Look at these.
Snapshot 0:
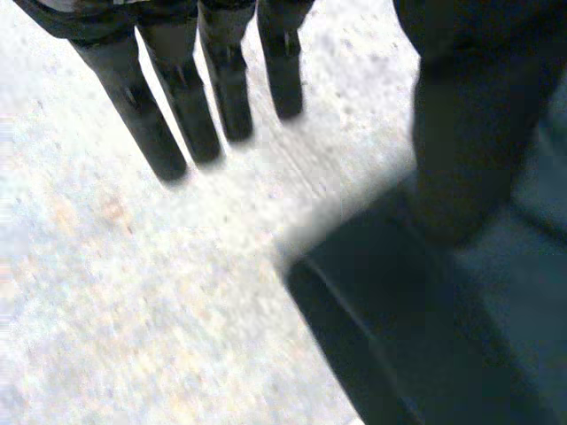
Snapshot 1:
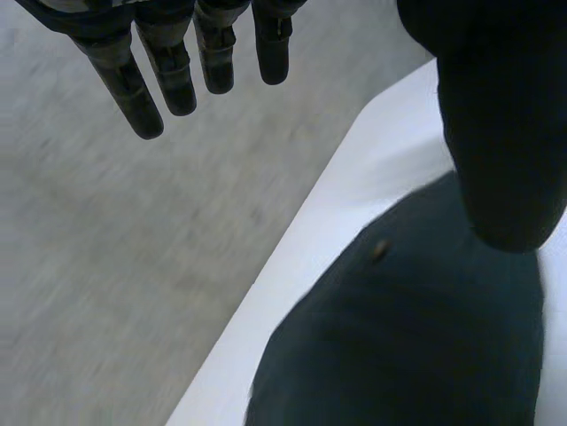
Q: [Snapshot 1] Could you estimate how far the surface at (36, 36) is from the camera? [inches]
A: 22.4
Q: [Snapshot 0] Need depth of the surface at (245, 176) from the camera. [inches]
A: 19.1
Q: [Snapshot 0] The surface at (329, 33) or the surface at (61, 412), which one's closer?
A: surface at (61, 412)
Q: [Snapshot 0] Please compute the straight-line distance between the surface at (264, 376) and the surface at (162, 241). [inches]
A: 8.6
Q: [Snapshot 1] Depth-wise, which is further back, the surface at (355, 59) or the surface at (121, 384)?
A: surface at (355, 59)
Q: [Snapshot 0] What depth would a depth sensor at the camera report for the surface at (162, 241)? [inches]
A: 17.8
